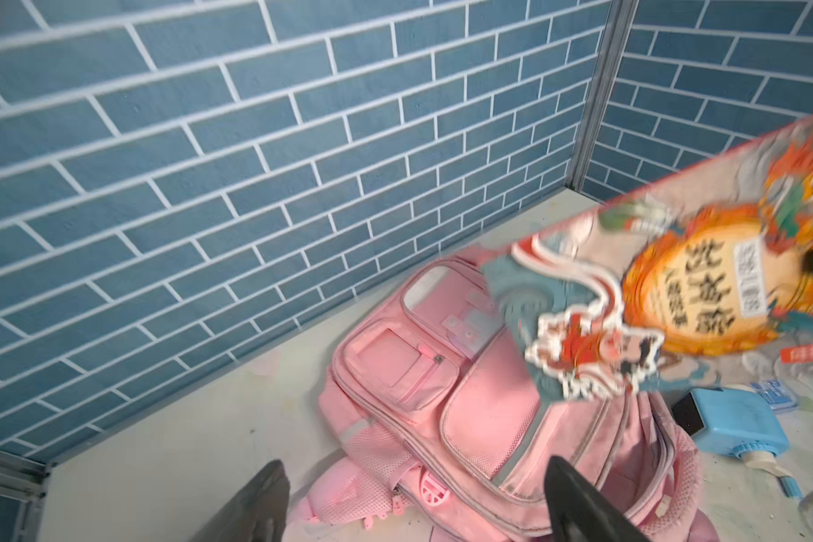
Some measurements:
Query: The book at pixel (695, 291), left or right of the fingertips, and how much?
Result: Right by 204 millimetres
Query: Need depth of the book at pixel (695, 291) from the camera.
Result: 216 millimetres
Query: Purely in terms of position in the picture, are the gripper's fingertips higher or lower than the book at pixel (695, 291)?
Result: Lower
